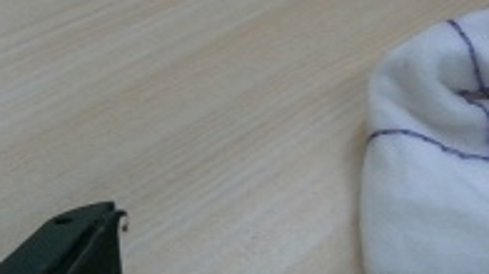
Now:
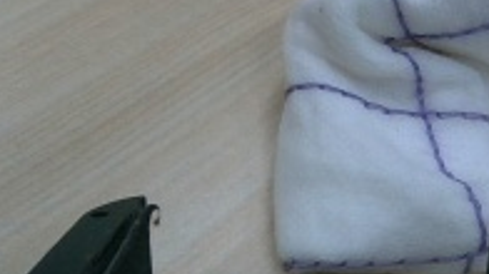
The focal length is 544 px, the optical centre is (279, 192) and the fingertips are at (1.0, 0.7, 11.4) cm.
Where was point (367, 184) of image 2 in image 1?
[452, 219]
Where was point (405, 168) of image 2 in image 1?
[485, 205]
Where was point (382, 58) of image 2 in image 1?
[460, 109]
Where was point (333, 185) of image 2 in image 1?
[419, 219]
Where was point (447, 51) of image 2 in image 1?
out of view
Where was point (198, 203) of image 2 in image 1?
[290, 233]
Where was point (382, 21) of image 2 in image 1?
[461, 76]
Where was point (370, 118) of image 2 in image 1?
[449, 161]
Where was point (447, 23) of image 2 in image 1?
out of view
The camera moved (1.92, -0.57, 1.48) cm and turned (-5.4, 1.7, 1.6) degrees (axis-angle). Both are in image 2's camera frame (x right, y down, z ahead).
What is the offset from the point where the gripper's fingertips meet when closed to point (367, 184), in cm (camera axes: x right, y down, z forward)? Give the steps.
Match in image 1: (452, 219)
Lens distortion: small
Without the rotation = (452, 219) rotated by (5.4, -1.7, -1.6) degrees = (434, 163)
Parallax in x = 434 - 367 = 67 px
Pixels from centre = 434 - 279 = 155 px
Depth = (focal length * move right - pixels from centre * move ahead) / parallax = (544 * 1.92 - 155 * 1.48) / 67 = (1044.48 - 229.4) / 67 = 815.08 / 67 = 12.2 cm
Right of the camera = (x - centre x) * depth / focal length = (367 - 279) * 12.2 / 544 = 2.0 cm
Down from the camera = (y - centre y) * depth / focal length = (184 - 192) * 12.2 / 544 = -0.2 cm
From the fingertips = (right, down, depth) - fingertips = (2.0, -0.2, 12.2) - (1.0, 0.7, 11.4) = (1.0, -0.9, 0.8) cm
Between the fingers? maybe
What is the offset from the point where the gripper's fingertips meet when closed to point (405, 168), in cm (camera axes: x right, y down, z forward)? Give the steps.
Match in image 1: (485, 205)
Lens distortion: small
Without the rotation = (485, 205) rotated by (5.4, -1.7, -1.6) degrees = (467, 148)
Parallax in x = 467 - 405 = 62 px
Pixels from centre = 467 - 279 = 188 px
Depth = (focal length * move right - pixels from centre * move ahead) / parallax = (544 * 1.92 - 188 * 1.48) / 62 = (1044.48 - 278.24) / 62 = 766.24 / 62 = 12.4 cm
Right of the camera = (x - centre x) * depth / focal length = (405 - 279) * 12.4 / 544 = 2.9 cm
Down from the camera = (y - centre y) * depth / focal length = (168 - 192) * 12.4 / 544 = -0.5 cm
From the fingertips = (right, down, depth) - fingertips = (2.9, -0.5, 12.4) - (1.0, 0.7, 11.4) = (1.9, -1.2, 1.0) cm
Between the fingers? maybe
